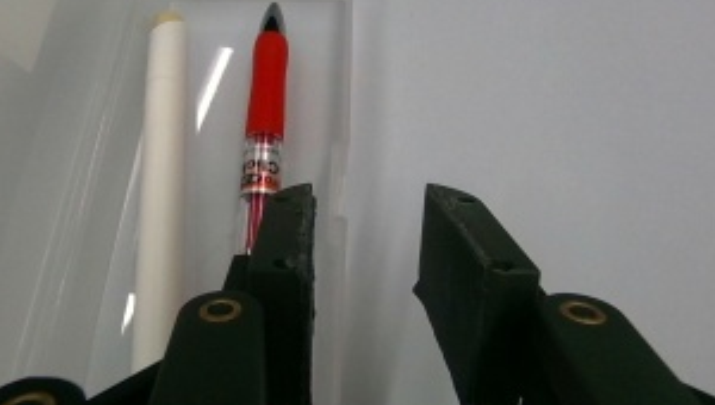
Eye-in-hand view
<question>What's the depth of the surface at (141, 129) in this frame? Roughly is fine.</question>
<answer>17 centimetres</answer>
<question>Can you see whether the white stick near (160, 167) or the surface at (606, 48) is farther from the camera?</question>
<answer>the surface at (606, 48)</answer>
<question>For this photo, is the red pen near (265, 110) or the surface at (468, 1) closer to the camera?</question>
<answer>the red pen near (265, 110)</answer>
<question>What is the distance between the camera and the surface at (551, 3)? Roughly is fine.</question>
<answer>19 centimetres</answer>
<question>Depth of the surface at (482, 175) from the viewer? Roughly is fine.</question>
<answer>16 centimetres</answer>
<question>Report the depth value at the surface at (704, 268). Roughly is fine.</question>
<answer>15 centimetres</answer>
